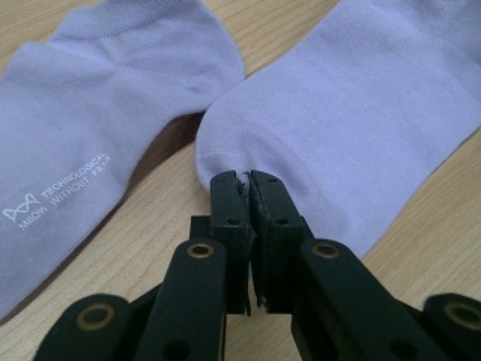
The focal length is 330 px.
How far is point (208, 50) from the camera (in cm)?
15.1
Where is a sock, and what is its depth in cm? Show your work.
Location: (349, 118)
Opposite edges: (307, 37), (439, 164)
Apparent size = sqrt((439 - 307)**2 + (164 - 37)**2) = 183 px
Physical size ~ 8.1 cm
Distance = focal length * physical size / apparent size = 330 * 8.1 / 183 = 14.6 cm
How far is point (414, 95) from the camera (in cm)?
14.5
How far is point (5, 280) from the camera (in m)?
0.114
